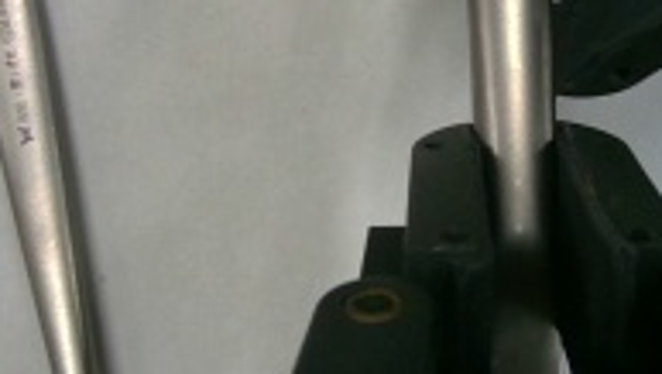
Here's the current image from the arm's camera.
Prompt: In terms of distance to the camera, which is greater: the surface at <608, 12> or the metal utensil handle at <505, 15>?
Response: The surface at <608, 12>

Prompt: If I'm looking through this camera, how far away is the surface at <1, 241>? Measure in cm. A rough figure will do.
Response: About 16 centimeters

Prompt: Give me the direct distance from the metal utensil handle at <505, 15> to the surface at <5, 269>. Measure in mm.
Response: About 116 millimeters

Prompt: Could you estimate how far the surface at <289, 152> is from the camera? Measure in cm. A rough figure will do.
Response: About 16 centimeters

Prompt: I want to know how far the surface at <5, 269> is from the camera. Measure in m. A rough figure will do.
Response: About 0.16 meters

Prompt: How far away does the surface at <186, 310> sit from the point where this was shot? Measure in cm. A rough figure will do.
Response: About 16 centimeters

